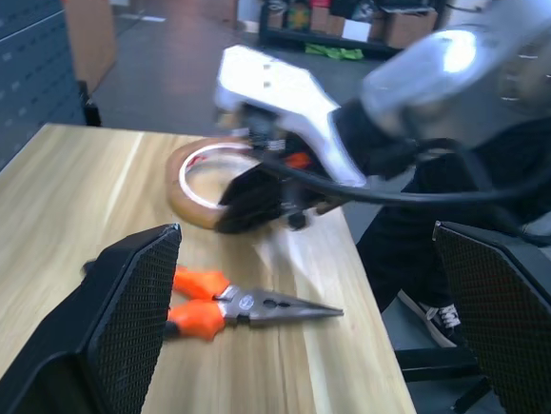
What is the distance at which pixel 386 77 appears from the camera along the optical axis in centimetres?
21.7

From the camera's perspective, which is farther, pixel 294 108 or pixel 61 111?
pixel 61 111

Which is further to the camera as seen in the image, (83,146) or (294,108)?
(83,146)

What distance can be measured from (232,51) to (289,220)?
114 mm

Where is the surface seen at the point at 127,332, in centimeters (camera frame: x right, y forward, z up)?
(-2.7, 6.8, -2.3)

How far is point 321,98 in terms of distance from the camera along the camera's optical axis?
0.747 ft

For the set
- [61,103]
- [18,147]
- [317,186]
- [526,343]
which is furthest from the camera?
[61,103]

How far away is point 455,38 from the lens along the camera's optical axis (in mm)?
196

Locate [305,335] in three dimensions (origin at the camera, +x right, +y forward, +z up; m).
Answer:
(0.018, 0.234, -0.080)

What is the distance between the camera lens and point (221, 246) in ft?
0.931

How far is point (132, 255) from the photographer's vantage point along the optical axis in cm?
7.7

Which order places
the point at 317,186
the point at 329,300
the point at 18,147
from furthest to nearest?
the point at 18,147 → the point at 329,300 → the point at 317,186

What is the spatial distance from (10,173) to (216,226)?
19.7 cm

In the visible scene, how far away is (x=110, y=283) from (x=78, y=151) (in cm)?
34.5

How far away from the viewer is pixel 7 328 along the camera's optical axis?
0.213 metres

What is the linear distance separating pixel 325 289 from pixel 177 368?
11.1cm

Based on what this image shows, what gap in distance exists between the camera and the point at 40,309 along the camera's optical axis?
0.224m

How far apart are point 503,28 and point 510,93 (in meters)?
0.034

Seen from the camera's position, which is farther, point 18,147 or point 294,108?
point 18,147

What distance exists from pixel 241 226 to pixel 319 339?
4.11 inches

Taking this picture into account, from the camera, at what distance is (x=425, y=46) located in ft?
0.669

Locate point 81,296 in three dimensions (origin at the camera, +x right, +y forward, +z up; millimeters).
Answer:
(-34, 66, -16)

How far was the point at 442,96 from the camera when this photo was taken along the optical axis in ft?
0.647
